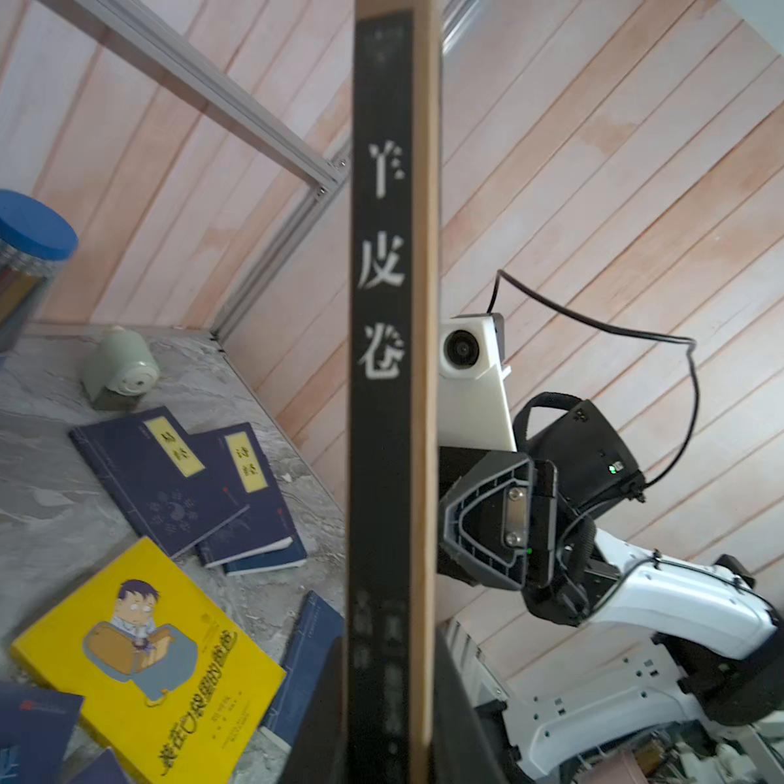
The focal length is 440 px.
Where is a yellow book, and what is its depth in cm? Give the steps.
Pixel: (138, 643)
Edge pixels: (74, 591), (240, 753)
Size in pixels = sqrt((240 - 74)^2 + (753 - 591)^2) = 232 px
Actual size: about 20.7 cm
Depth = focal length * actual size / size in pixels = 440 * 20.7 / 232 = 39.3 cm
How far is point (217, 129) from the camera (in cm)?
58.6
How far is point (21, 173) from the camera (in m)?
0.459
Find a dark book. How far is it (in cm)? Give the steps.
Pixel: (177, 496)
Edge pixels: (125, 416), (208, 534)
Size in pixels = sqrt((208 - 125)^2 + (534 - 416)^2) = 144 px
Actual size: about 17.7 cm
Depth = focal length * actual size / size in pixels = 440 * 17.7 / 144 = 54.1 cm
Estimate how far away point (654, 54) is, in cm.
65.3
